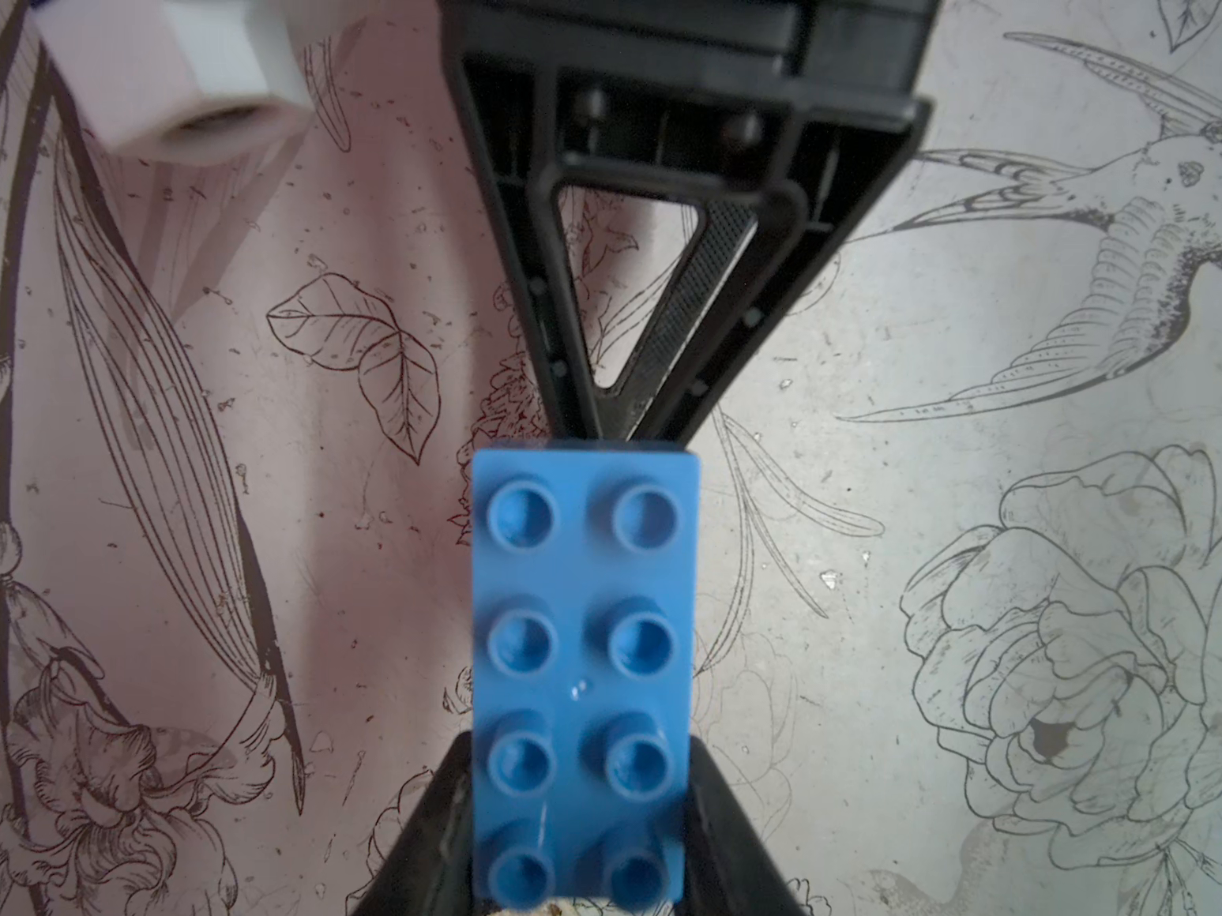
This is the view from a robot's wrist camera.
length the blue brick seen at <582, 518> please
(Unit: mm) Roughly 63 millimetres at its longest.
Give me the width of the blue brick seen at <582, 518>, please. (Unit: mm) Close to 32 millimetres.
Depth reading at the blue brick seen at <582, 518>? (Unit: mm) The blue brick seen at <582, 518> sits about 76 millimetres away.
